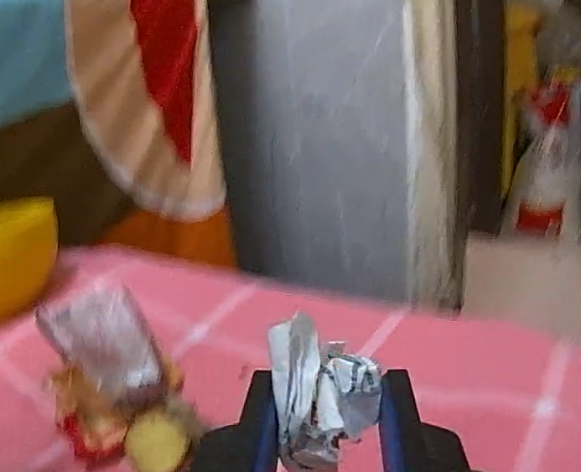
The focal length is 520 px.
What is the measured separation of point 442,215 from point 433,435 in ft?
2.035

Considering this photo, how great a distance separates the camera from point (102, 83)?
1.504 ft

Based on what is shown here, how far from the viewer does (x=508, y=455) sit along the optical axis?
0.590 feet

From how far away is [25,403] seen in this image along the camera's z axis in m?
0.254

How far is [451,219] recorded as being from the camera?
693mm

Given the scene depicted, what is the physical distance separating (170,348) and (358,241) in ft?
1.529

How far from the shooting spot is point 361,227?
71.8 centimetres

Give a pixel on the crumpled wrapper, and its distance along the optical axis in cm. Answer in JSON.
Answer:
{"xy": [327, 399], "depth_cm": 9.7}

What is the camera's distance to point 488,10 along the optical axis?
1.199 m

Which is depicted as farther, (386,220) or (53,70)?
(386,220)

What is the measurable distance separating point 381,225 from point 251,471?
638 millimetres

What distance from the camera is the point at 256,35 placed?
26.17 inches

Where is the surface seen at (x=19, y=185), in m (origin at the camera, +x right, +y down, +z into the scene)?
(-0.245, -0.047, 0.418)

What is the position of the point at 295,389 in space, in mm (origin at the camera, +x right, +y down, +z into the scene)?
(1, 31, 101)

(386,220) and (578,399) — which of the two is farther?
(386,220)

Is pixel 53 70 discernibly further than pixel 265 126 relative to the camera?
No

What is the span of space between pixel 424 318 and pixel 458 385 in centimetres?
6.7

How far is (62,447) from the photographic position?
0.225 metres
